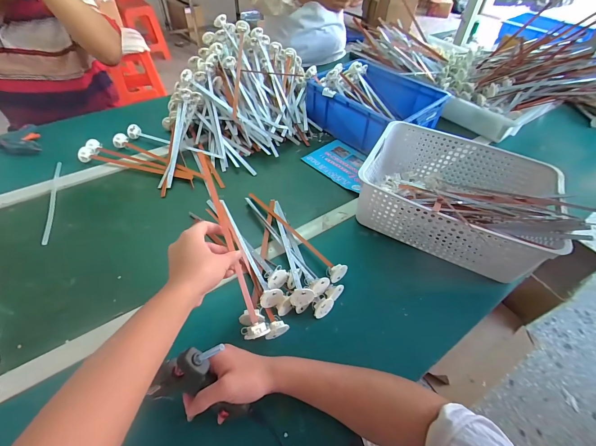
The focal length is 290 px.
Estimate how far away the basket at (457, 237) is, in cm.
58.6
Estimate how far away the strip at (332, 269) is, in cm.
58.7
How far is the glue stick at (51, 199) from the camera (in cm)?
64.0
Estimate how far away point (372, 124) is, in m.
0.78
